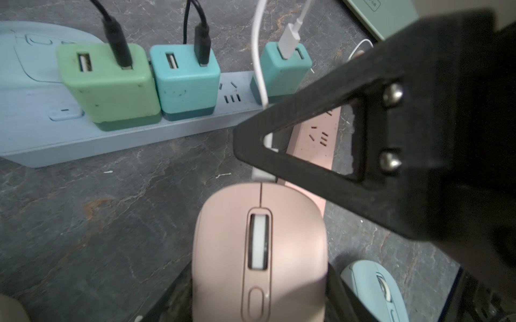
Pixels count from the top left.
Query: If the camera may only move in a straight line, which of the pink wireless mouse or the teal charger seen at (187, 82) is the longer trip to bump?
A: the pink wireless mouse B: the teal charger
Result: B
Query: Consider two claims. First: the teal charger is farther from the lens than the pink wireless mouse. Second: the pink wireless mouse is farther from the lens than the teal charger. Which one is correct, the first claim or the second claim?
A: the first claim B: the second claim
Result: A
